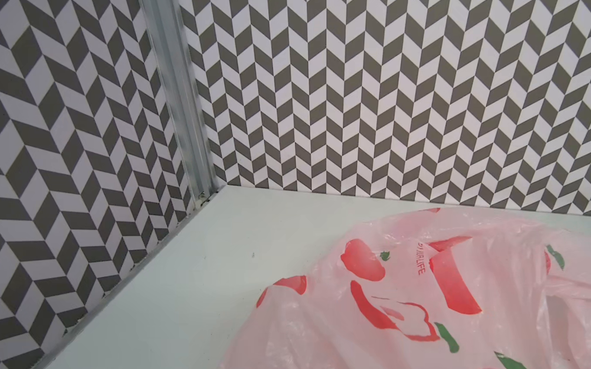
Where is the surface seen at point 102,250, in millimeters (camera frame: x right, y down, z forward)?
(-223, 76, 368)

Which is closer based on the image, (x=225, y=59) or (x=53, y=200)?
(x=53, y=200)

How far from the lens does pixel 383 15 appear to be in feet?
1.293

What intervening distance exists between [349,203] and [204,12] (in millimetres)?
322

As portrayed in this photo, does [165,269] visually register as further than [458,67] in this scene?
No

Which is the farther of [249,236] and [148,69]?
[148,69]

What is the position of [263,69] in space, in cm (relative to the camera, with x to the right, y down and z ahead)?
(-4.1, -15.3, 45.9)

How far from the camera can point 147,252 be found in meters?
0.432

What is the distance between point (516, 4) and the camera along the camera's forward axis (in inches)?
13.77

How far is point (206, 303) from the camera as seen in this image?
285 millimetres

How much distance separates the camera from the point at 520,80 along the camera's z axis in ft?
1.228

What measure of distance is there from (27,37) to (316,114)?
1.010 ft

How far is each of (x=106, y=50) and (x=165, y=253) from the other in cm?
22.6

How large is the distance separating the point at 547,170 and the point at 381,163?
0.817ft

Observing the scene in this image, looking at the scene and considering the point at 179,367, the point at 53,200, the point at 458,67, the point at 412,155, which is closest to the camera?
the point at 179,367

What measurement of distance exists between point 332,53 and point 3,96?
34.0cm

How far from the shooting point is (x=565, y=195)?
16.11 inches

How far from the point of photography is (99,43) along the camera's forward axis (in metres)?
0.376

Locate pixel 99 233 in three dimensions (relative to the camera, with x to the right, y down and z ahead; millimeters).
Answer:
(-223, 57, 365)

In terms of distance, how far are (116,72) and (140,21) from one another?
0.282 ft

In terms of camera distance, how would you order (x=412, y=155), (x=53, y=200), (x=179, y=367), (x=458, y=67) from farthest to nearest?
(x=412, y=155) → (x=458, y=67) → (x=53, y=200) → (x=179, y=367)

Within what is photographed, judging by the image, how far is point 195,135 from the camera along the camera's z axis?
49.8 cm

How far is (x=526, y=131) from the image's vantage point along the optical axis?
393 mm
